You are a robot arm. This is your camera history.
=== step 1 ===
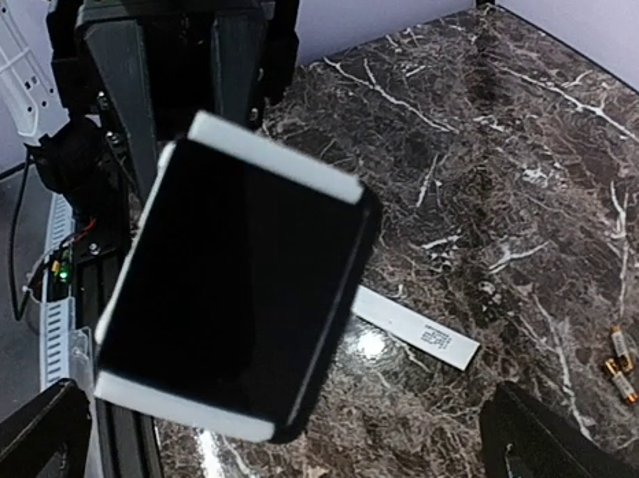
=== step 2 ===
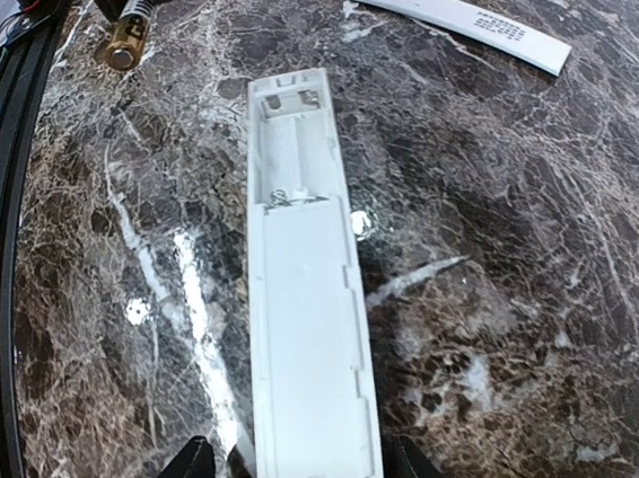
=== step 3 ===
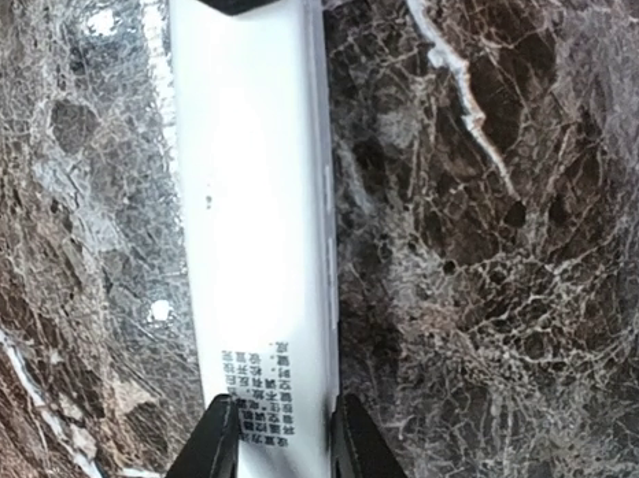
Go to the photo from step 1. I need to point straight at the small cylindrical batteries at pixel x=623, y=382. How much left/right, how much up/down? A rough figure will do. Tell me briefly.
Shift 0.27m right and 0.19m down.
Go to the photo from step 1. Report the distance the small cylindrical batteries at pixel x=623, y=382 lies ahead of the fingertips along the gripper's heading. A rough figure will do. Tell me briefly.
About 0.13m, forward only.
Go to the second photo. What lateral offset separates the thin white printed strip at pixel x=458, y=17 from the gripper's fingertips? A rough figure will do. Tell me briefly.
Maybe 0.08m right.
